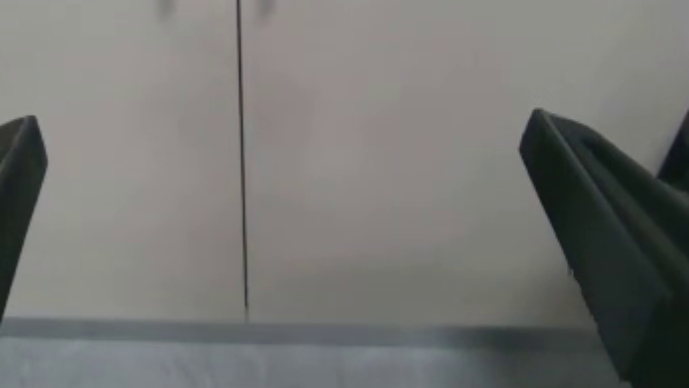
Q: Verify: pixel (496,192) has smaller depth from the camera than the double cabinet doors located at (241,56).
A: no
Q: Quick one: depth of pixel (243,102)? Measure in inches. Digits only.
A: 21.6
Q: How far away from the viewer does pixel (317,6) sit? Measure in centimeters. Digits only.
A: 49.7
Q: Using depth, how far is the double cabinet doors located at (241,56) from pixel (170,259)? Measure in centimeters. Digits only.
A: 25.4
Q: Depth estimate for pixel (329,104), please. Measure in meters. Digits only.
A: 0.558
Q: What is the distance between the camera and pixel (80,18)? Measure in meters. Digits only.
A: 0.478
